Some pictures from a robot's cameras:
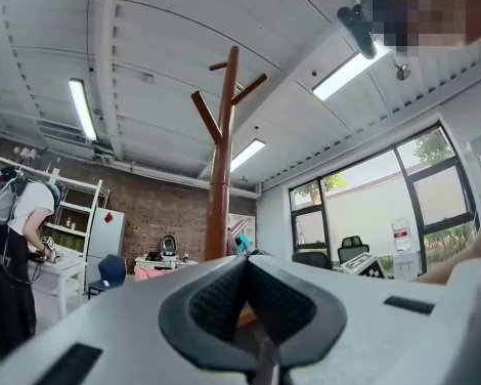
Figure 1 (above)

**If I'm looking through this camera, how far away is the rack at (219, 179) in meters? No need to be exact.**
0.2 metres

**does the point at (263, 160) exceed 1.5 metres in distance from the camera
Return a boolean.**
true

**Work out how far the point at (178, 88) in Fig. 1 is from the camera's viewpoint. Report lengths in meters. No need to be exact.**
1.6 metres

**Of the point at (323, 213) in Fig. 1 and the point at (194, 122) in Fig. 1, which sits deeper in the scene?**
the point at (323, 213) in Fig. 1

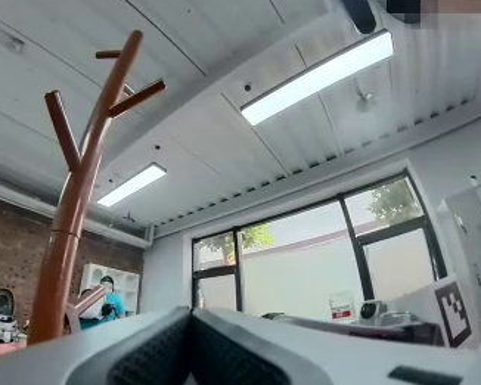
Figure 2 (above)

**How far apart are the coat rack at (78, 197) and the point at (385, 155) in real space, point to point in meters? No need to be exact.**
3.2 metres

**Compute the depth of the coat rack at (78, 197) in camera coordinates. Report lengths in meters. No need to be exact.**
0.2 metres

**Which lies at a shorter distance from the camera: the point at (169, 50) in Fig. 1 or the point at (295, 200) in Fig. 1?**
the point at (169, 50) in Fig. 1

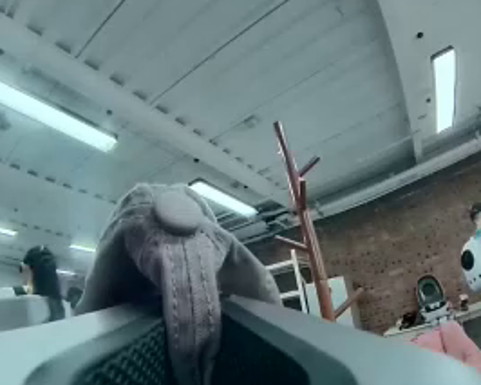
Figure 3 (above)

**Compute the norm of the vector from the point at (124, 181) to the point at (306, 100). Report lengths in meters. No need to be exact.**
2.3 metres

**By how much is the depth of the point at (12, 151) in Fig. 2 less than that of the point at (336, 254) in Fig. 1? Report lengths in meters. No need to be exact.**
0.9 metres

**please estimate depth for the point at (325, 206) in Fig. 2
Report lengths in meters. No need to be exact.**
3.1 metres

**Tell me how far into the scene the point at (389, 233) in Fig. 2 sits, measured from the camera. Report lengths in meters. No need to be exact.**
2.6 metres

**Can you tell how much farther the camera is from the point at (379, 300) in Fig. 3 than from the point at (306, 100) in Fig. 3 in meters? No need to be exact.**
1.2 metres

